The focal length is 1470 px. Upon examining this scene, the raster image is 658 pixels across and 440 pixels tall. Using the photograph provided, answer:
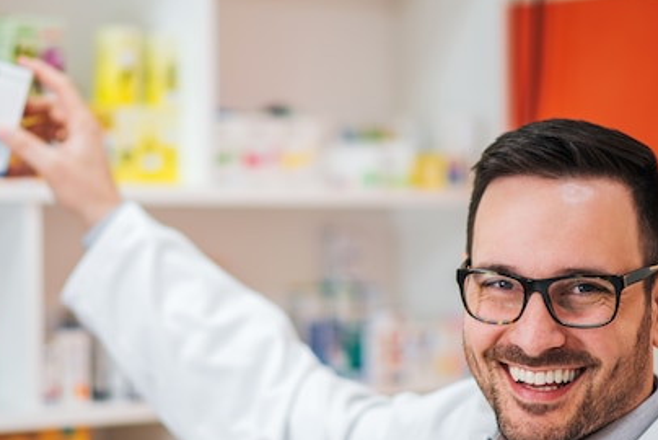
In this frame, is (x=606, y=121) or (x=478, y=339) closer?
(x=478, y=339)

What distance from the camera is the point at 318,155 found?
11.9 feet

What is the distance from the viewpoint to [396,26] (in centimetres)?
416

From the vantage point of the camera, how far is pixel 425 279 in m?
4.00

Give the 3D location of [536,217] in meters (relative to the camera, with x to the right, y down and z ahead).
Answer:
(0.27, 0.00, 1.95)

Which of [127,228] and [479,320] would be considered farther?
[127,228]

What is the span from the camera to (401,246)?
161 inches

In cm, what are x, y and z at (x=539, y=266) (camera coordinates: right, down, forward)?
(27, 6, 193)

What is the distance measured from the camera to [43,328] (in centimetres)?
331

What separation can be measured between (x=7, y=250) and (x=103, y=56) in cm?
52

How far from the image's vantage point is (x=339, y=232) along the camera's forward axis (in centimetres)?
399

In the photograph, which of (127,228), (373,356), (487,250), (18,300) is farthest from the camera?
(373,356)

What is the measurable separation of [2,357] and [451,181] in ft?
4.24

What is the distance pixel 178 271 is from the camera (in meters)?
2.57

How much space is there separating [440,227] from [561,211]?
2018 millimetres

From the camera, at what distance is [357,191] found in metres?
3.54

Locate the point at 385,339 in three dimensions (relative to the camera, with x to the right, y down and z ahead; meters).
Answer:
(0.14, 0.29, 3.61)

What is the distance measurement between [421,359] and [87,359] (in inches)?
36.3

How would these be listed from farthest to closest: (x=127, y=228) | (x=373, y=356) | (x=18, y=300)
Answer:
(x=373, y=356) > (x=18, y=300) > (x=127, y=228)

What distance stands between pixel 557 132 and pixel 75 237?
179 centimetres

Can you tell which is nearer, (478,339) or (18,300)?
(478,339)

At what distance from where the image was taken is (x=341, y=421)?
8.02 feet

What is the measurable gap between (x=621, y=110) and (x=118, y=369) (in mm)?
1403
